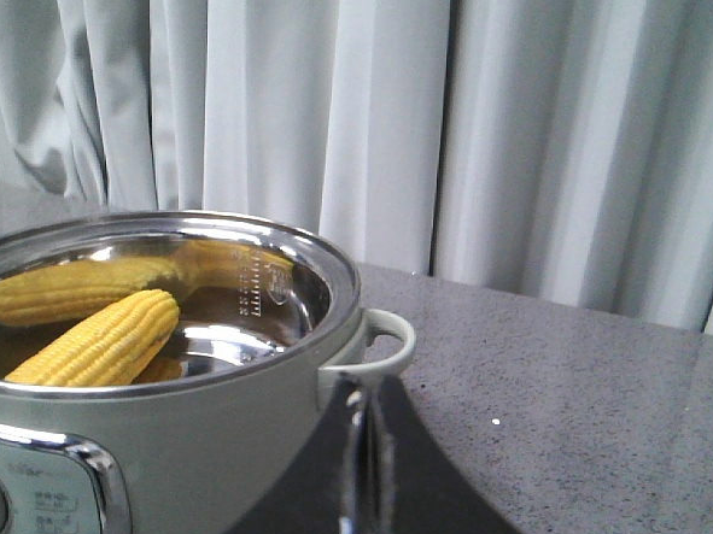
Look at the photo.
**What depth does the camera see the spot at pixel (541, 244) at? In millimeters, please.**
Roughly 690 millimetres

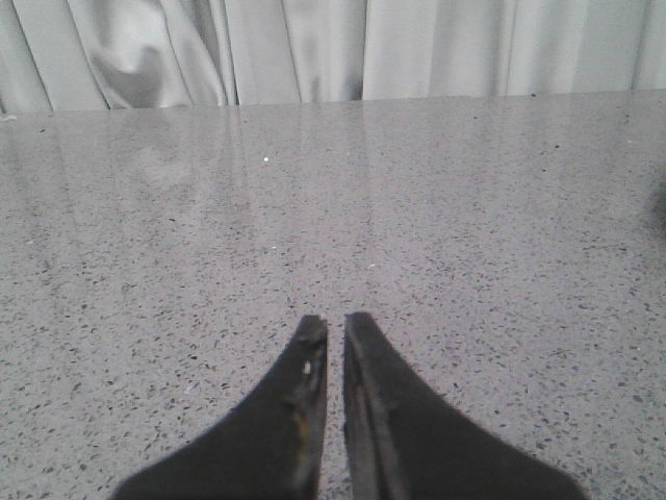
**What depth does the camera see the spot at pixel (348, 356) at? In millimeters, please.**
Roughly 95 millimetres

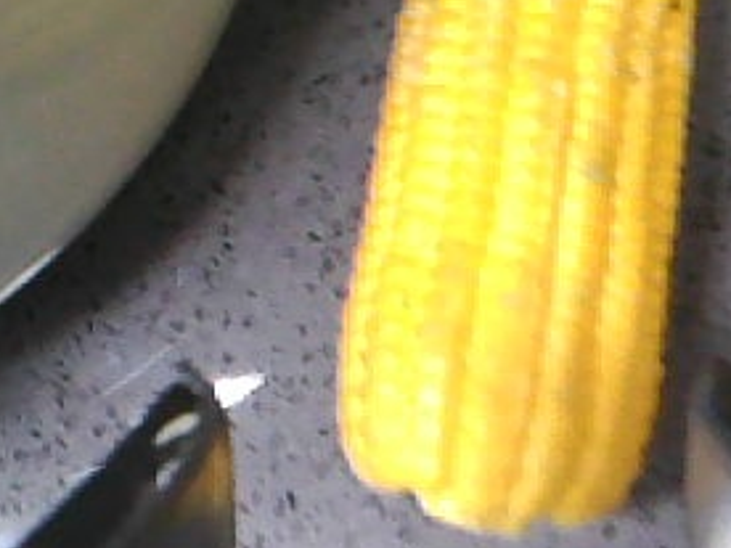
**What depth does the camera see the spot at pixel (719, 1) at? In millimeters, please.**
Roughly 236 millimetres

